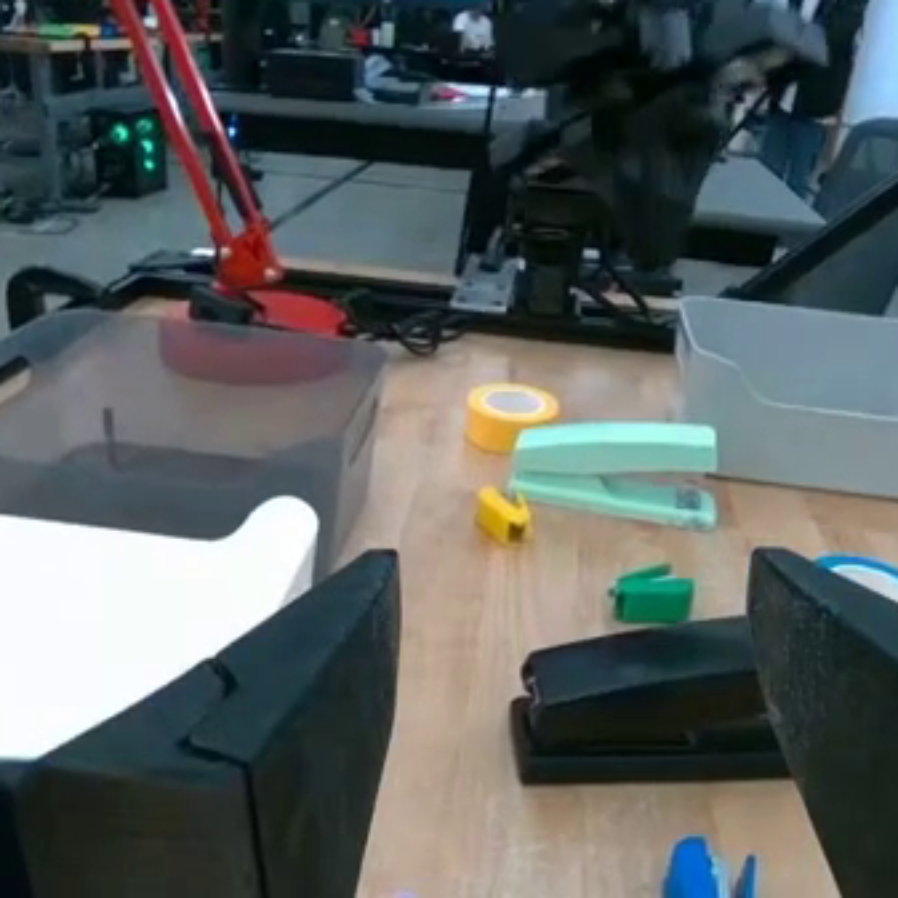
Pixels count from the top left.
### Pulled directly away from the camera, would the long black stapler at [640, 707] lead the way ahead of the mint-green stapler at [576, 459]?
no

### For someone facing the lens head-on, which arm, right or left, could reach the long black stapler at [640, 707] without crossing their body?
left

